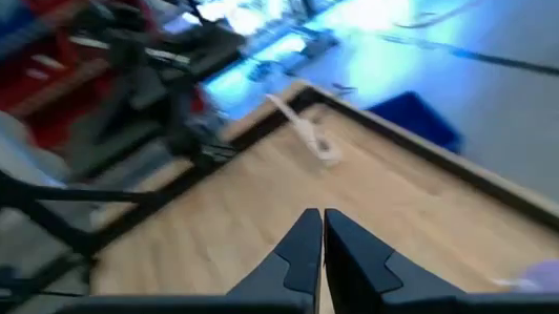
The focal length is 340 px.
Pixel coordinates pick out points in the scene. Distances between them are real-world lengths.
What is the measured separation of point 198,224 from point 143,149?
516 mm

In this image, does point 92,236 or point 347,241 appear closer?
point 347,241

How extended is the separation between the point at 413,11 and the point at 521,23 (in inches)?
40.32

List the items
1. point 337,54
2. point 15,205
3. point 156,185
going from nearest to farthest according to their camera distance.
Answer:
point 15,205, point 156,185, point 337,54

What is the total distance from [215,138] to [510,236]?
0.746 m

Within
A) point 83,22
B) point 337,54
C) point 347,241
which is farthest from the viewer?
point 337,54

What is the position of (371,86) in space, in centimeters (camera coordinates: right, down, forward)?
(69.9, -53.3, 258.1)

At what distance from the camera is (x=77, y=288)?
81.3 centimetres

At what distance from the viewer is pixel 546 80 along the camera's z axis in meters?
1.897

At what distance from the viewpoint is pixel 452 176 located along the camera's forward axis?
0.605 metres

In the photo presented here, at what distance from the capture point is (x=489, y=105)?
6.378ft

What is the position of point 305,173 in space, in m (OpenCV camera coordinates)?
(0.059, 0.039, 0.778)

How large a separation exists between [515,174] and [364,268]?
1847 mm

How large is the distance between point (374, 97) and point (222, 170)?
5.986 ft

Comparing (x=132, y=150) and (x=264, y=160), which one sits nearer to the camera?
(x=264, y=160)

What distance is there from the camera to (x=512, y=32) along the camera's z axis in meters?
2.337

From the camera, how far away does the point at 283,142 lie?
2.961 feet

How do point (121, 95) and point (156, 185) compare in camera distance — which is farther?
point (121, 95)

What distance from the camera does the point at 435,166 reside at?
0.639 metres

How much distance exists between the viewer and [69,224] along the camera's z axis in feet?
2.715

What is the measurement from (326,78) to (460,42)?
1.063 m

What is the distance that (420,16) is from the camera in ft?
9.970

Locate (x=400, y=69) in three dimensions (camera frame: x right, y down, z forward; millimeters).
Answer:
(926, -664, 2583)
